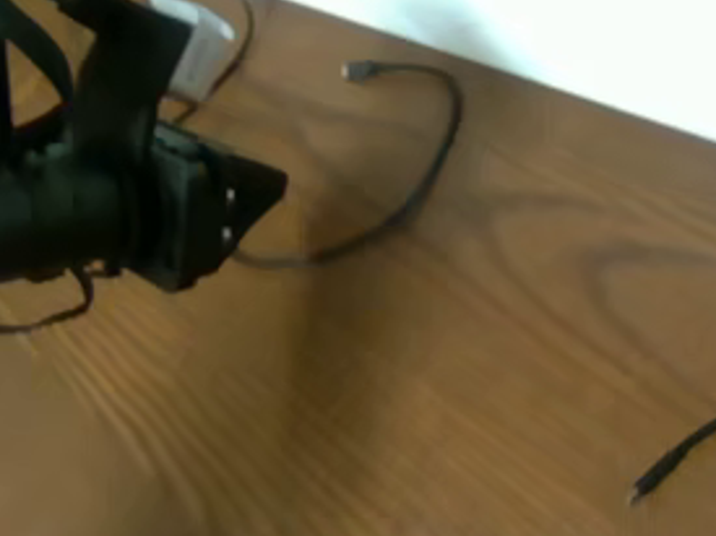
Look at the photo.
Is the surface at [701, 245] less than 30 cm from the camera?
no
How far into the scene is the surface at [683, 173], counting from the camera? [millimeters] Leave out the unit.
475
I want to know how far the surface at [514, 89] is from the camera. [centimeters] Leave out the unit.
56.9
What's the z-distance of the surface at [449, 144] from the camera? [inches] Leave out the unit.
22.4
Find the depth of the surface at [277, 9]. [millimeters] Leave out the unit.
746
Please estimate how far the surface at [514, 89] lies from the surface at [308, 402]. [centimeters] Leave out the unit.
24.9
